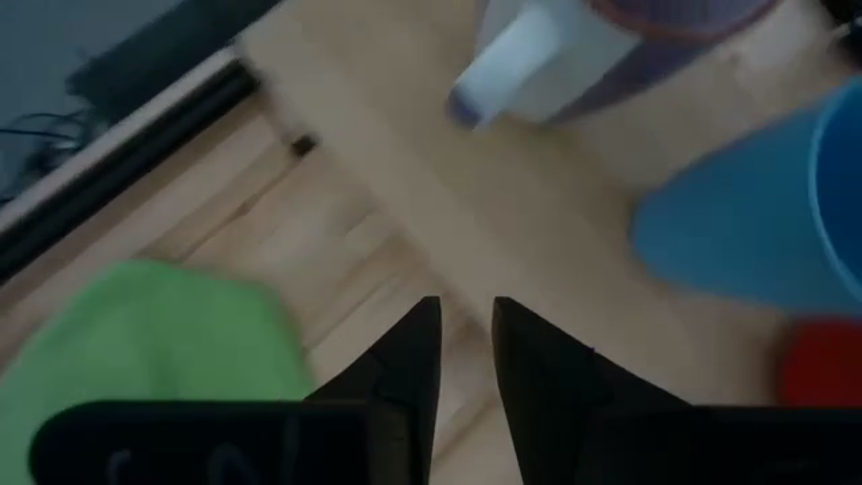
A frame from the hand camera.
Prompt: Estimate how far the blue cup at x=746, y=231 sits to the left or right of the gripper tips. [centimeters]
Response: right by 9.1 cm

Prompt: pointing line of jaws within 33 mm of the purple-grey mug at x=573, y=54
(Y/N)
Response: N

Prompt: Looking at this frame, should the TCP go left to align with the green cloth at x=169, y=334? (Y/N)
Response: Y

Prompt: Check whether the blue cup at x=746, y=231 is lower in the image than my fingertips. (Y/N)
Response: N

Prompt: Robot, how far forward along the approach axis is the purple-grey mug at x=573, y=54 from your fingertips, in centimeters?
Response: approx. 4.5 cm

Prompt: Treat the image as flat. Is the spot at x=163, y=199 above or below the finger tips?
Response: above

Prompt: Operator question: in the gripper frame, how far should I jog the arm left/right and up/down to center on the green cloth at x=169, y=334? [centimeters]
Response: left by 19.8 cm, down by 10.7 cm

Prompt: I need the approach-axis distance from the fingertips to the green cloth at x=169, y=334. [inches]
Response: approx. 6.6 in

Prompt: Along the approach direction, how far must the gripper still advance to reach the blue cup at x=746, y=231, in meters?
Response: approx. 0.037 m

